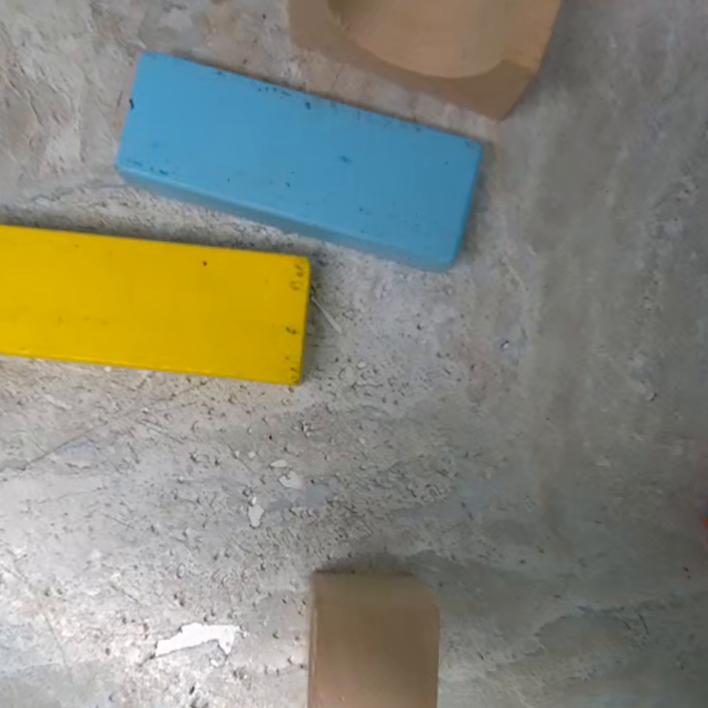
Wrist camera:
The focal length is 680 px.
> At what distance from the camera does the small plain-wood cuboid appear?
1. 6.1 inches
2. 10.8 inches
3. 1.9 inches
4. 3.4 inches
1.
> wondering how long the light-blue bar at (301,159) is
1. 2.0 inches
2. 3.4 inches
2.
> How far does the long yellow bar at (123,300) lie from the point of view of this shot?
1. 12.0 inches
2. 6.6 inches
2.
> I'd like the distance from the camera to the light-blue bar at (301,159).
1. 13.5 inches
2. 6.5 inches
2.
